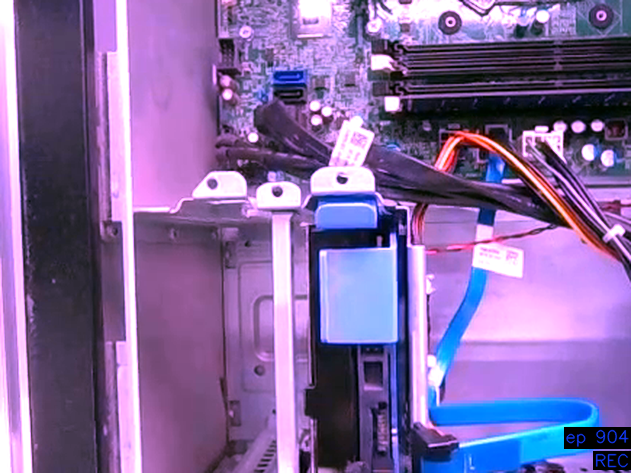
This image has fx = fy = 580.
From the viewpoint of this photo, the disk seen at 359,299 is 15.6cm away.
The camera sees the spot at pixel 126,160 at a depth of 15.6cm.
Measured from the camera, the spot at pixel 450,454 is 12.4cm away.
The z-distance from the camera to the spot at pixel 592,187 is 28.7cm.
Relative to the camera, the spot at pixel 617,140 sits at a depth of 27.7cm.
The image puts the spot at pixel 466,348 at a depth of 30.5cm.
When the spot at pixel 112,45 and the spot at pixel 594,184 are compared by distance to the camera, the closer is the spot at pixel 112,45.
